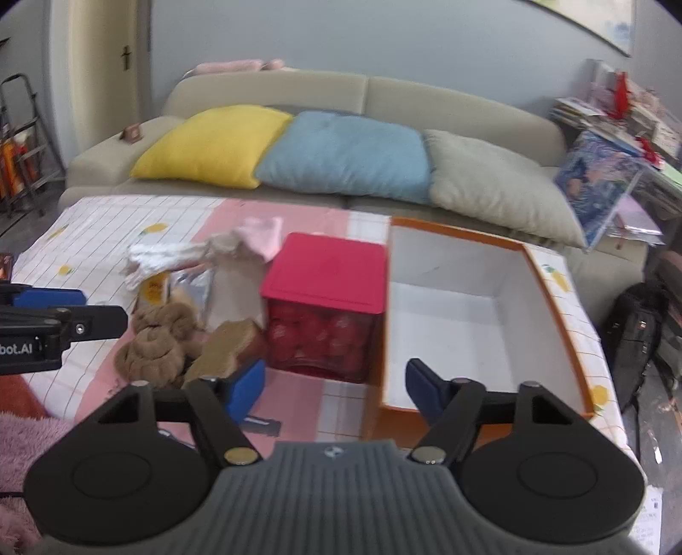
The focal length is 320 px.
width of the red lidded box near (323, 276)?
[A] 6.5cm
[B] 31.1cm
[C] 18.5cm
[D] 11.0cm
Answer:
[D]
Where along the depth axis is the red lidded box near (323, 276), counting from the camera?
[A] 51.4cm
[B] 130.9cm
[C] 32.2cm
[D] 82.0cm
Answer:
[C]
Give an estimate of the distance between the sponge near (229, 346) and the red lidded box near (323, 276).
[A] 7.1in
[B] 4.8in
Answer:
[B]
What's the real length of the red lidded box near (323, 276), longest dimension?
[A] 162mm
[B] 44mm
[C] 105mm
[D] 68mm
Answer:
[A]
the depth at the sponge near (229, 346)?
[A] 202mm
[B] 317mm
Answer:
[B]
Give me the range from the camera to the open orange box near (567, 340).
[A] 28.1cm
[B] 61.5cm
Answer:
[A]
